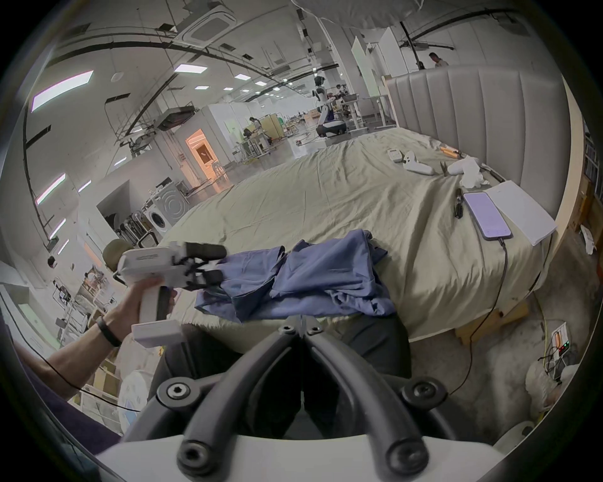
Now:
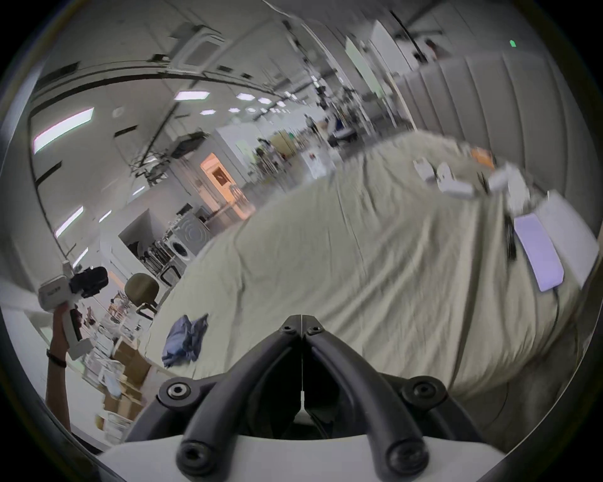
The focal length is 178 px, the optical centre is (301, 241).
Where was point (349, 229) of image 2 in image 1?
[323, 192]
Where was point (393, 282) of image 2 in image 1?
[355, 225]
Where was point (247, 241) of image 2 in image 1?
[229, 205]
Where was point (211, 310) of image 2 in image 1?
hidden
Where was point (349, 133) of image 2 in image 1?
[338, 125]
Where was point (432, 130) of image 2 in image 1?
[412, 129]
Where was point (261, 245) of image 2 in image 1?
[242, 207]
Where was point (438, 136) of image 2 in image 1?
[415, 134]
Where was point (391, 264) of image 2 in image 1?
[354, 214]
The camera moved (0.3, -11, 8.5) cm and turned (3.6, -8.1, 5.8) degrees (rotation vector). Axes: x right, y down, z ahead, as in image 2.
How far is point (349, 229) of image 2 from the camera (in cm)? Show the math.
Match in image 1: (323, 192)
Lens distortion: small
Without the rotation = (323, 192) rotated by (-3.6, 8.1, -5.8) degrees = (344, 199)
Parallax in y = 199 − 229 = -30 px
Pixels from centre = 199 − 241 = -42 px
Depth = (focal length × move down − pixels from centre × move ahead) ÷ parallax = (178 × (-11) − (-42) × 8.5) ÷ (-30) = (-1958 − (-357)) ÷ (-30) = -1601 ÷ (-30) = 53.4 cm
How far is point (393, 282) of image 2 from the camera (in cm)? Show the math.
Match in image 1: (355, 225)
Lens distortion: too large to triangulate
Depth ≈ 31.6 cm
